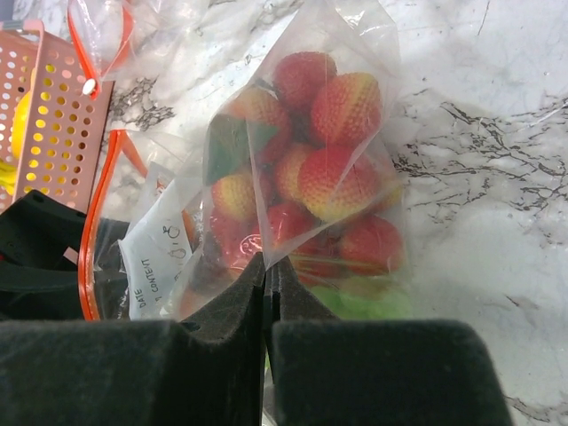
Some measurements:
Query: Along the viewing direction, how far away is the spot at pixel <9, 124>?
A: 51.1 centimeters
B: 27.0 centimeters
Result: A
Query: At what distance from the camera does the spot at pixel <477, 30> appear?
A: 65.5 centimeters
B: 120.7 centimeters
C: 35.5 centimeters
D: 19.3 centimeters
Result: D
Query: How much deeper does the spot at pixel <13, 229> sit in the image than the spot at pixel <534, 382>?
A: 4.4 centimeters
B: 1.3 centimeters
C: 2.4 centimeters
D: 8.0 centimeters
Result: D
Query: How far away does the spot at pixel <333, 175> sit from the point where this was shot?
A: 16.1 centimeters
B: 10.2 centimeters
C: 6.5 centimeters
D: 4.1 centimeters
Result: A
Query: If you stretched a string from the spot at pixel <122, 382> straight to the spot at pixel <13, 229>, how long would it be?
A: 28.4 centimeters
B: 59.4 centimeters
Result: A
